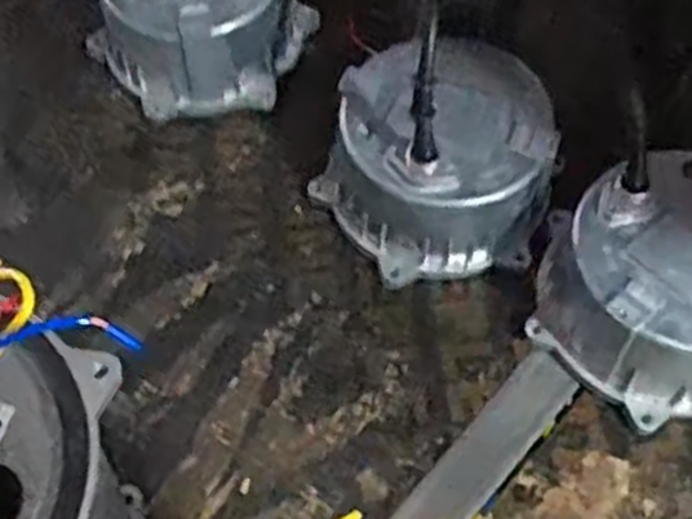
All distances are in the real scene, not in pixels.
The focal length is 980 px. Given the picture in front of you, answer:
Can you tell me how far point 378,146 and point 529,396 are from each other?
0.180 metres

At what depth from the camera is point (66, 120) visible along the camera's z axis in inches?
27.84

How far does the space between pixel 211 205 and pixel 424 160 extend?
168 millimetres

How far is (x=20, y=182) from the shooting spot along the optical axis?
676 millimetres

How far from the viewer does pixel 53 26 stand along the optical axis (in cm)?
73.9

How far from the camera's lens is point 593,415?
0.601 meters

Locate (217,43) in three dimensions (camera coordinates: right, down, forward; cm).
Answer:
(-8.9, -15.0, 67.5)

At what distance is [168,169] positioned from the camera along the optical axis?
68.9cm

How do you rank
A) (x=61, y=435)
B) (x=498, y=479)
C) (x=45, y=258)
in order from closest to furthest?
1. (x=61, y=435)
2. (x=498, y=479)
3. (x=45, y=258)

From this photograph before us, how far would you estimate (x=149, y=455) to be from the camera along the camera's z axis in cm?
58.7

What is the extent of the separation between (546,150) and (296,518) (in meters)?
0.267

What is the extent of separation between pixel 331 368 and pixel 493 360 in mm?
103

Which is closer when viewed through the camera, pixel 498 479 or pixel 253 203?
pixel 498 479

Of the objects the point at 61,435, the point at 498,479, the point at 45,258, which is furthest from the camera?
the point at 45,258

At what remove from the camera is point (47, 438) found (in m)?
0.336

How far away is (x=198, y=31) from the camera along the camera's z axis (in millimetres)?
662

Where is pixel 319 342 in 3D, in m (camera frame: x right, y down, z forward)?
(-0.017, 0.053, 0.623)

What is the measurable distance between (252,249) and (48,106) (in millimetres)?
203

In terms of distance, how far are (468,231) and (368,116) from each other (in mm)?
97

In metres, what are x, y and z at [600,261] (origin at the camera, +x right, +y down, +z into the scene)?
(0.144, 0.001, 0.561)

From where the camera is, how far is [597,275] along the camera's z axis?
0.559m

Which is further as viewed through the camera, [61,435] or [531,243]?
[531,243]

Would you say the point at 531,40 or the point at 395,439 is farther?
the point at 531,40
